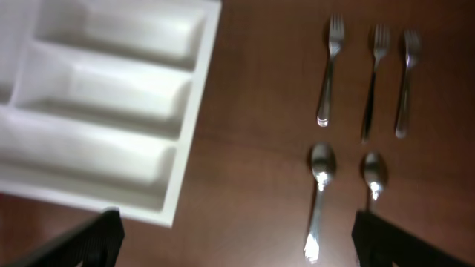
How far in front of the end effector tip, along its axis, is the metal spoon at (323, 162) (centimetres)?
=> 26.4
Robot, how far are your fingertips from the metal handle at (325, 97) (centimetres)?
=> 35.5
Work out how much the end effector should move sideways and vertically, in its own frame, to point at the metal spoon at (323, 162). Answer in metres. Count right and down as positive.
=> +0.142, +0.135
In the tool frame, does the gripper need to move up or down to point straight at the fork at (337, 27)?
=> up
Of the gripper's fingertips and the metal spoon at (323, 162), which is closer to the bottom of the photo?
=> The gripper's fingertips.
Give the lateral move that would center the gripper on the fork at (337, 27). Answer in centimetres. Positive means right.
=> +17.2
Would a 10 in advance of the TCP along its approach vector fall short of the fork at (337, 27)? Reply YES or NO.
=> YES.
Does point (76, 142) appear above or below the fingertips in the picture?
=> Above.
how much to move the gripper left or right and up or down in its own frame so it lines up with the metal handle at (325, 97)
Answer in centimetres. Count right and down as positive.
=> +14.8, +4.2
